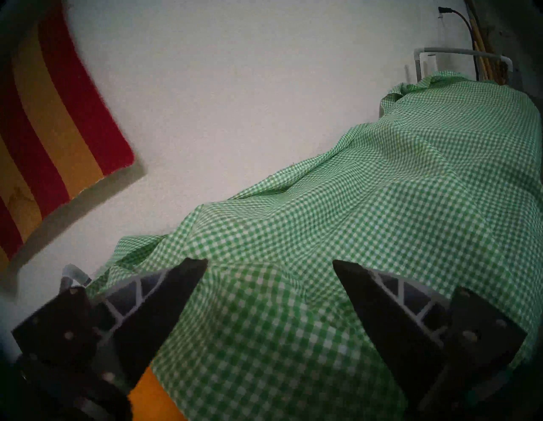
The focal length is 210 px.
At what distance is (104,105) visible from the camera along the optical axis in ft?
0.68

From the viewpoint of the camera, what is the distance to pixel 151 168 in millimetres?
273

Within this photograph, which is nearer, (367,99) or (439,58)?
(367,99)

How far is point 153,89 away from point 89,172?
0.426 feet

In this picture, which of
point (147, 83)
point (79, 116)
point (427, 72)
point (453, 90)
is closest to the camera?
point (79, 116)

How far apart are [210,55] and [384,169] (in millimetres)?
289

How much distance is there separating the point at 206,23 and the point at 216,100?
107 mm

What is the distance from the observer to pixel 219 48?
0.26 metres

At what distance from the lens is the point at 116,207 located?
26.4cm

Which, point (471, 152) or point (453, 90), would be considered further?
point (453, 90)

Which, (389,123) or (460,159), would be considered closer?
(460,159)

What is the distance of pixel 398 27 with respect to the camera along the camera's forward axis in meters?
0.43

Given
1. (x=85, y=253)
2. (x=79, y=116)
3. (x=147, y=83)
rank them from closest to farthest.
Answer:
(x=79, y=116) → (x=147, y=83) → (x=85, y=253)

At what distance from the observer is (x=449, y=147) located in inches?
8.97

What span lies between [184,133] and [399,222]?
28.7 centimetres

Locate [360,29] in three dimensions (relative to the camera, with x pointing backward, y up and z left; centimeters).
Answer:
(-37.3, 38.5, -19.5)

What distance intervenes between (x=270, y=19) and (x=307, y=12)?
0.08m

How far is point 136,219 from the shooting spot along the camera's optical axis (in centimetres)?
28.3

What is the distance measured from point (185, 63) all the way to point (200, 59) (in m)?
0.02

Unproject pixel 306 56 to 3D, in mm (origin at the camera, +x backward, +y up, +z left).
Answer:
(-336, 270, -64)

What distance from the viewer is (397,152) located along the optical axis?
0.27 m

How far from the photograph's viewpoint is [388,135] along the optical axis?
288mm

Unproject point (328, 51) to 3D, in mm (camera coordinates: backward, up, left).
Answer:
(-354, 298, -111)
